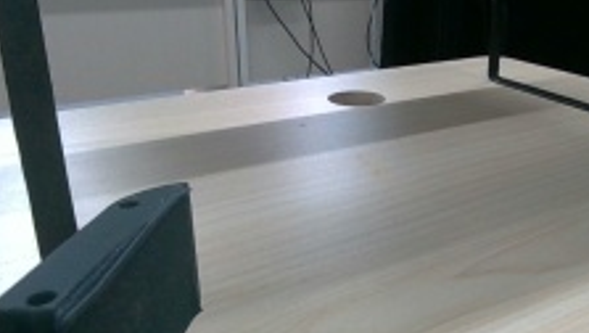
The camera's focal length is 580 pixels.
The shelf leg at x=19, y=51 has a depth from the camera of 23.8 centimeters.
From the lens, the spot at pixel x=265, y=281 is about 32.5 centimeters away.
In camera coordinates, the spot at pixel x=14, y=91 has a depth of 24.2 centimeters.
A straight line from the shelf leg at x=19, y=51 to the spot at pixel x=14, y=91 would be 1.6 centimeters long.
